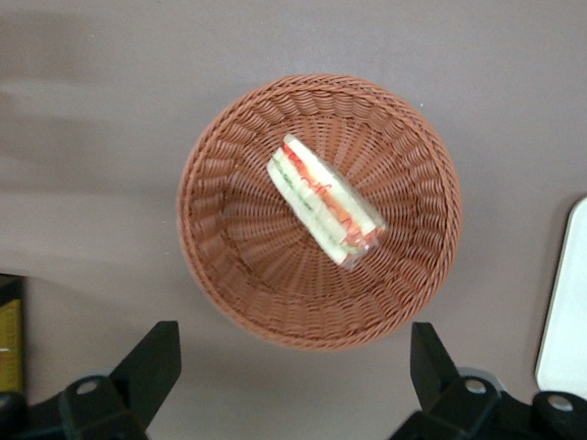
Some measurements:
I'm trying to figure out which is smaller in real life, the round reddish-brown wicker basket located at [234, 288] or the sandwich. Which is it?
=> The sandwich
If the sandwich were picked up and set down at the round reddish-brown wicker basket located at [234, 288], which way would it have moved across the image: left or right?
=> Left
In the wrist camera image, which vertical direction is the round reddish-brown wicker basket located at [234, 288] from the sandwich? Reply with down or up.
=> Down
